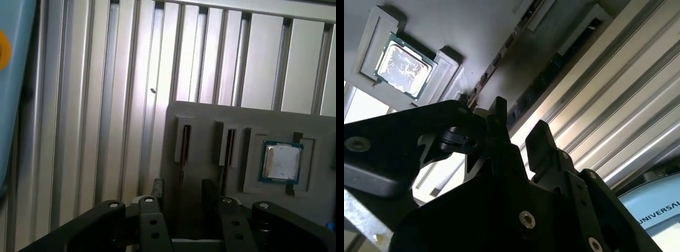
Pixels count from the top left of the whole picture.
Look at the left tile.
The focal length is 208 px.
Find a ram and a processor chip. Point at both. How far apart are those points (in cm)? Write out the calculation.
Ram: at (184, 146), depth ≈ 17.1 cm
Processor chip: at (282, 161), depth ≈ 18.0 cm
Difference in the image plane ≈ 8.8 cm
Depth difference = 18.0 − 17.1 = 0.9 cm
Distance = √(difference in the image plane² + depth difference²) = √(8.8² + 0.9²) = 8.8 cm
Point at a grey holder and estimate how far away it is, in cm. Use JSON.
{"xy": [210, 113], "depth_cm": 18.4}
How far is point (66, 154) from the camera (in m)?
0.19
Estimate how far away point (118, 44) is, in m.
0.18
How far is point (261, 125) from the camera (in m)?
0.19
